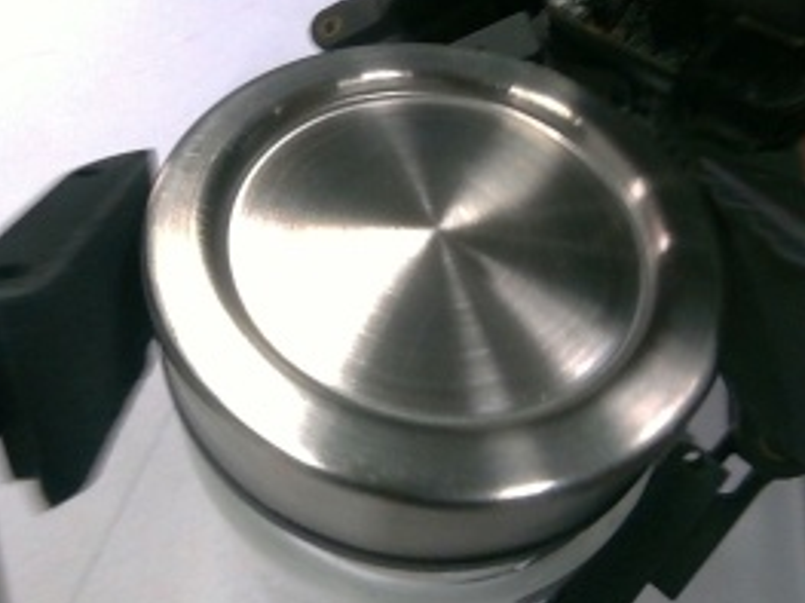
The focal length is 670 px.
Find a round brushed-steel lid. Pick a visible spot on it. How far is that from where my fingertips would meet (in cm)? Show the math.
Where the fingertips would meet: pixel (409, 225), depth ≈ 10.8 cm
Round brushed-steel lid: pixel (430, 261), depth ≈ 8.2 cm
Ahead = object depth - fingertip depth = 8.2 - 10.8 = -2.6 cm
Right of the fingertips ≈ 0.1 cm
Down from the fingertips ≈ 0.6 cm
Straight-line distance = √(ahead² + right² + down²) = √((-2.6)² + 0.1² + 0.6²) = 2.7 cm
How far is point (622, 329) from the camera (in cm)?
7.9
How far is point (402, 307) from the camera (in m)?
0.079
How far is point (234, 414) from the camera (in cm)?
6.9
